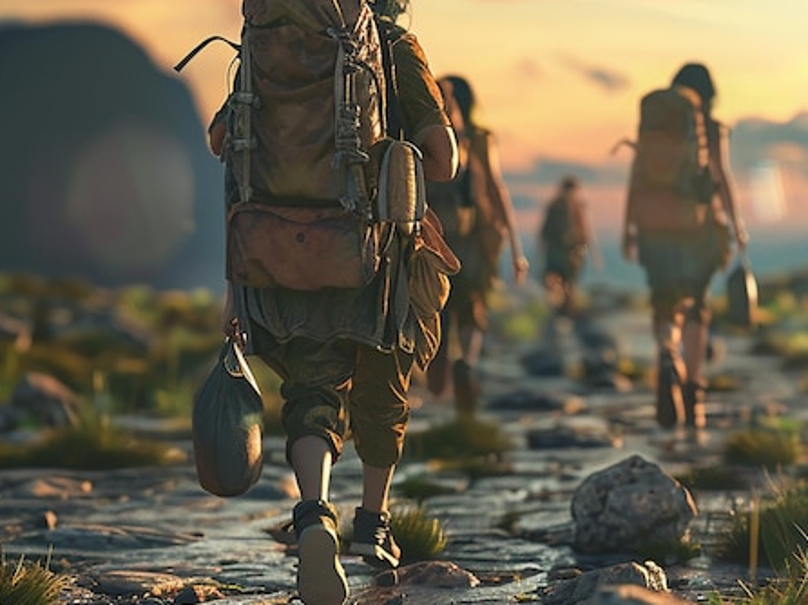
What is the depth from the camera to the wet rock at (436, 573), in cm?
642.2
